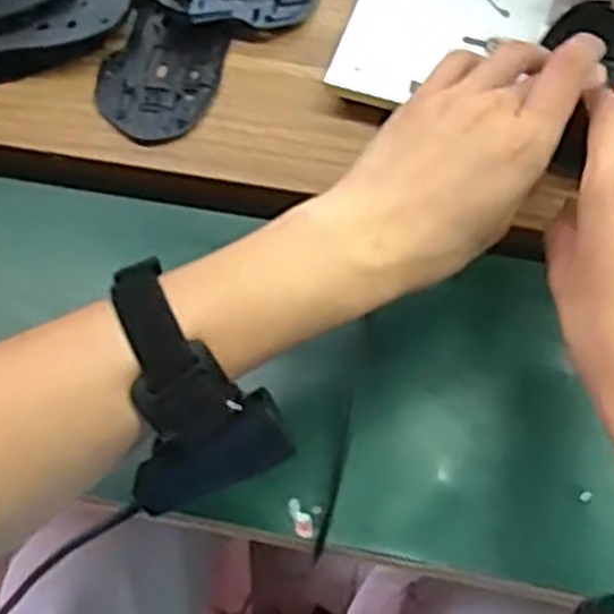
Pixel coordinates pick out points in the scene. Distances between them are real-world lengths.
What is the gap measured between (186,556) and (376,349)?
0.220m

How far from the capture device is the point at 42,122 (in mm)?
535

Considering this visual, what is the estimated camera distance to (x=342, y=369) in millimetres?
494

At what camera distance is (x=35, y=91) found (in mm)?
550

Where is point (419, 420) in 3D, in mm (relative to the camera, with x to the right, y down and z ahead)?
(60, 59, 493)

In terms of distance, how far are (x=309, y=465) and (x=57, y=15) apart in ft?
1.015

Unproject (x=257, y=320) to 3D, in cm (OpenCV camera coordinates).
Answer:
(-2.0, 0.4, 37.4)

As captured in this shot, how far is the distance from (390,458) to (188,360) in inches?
6.30

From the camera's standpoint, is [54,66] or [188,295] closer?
[188,295]

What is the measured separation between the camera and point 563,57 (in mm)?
405

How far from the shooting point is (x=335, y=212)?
396 millimetres

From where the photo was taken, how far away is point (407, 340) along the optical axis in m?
0.497

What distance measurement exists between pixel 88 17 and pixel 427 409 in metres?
0.311

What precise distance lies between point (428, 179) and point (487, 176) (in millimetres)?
26

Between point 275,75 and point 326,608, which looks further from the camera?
point 326,608

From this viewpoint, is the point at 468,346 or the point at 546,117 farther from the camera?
the point at 468,346

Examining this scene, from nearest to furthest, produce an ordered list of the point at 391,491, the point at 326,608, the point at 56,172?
the point at 391,491 → the point at 56,172 → the point at 326,608

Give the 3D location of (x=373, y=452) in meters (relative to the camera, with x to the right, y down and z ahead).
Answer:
(0.034, 0.074, 0.486)

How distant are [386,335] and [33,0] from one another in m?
0.300

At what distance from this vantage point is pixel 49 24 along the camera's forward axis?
0.540 meters

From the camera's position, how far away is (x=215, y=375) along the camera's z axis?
375 mm

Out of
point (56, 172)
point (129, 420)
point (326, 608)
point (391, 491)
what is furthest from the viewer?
point (326, 608)

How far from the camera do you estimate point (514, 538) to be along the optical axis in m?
0.489
